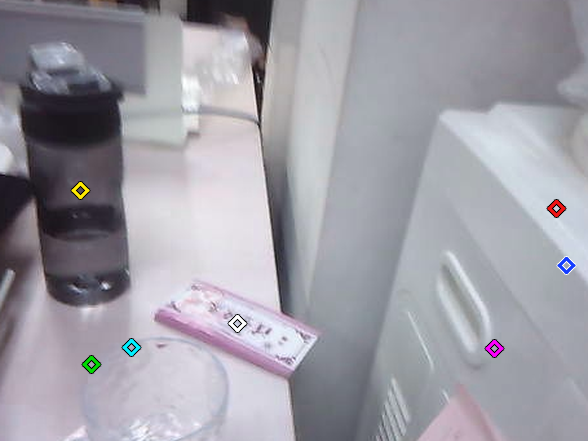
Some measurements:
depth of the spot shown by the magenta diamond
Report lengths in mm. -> 343
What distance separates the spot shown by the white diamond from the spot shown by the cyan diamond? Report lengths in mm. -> 167
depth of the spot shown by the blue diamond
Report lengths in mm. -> 274
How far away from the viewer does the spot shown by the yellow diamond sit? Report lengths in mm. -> 462
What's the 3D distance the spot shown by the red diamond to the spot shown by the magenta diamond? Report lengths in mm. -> 96
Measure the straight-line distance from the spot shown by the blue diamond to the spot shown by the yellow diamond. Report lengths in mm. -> 351
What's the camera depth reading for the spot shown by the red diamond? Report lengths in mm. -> 294
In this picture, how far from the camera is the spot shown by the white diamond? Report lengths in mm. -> 502
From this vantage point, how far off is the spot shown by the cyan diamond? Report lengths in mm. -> 341
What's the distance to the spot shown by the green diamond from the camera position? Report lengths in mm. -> 458
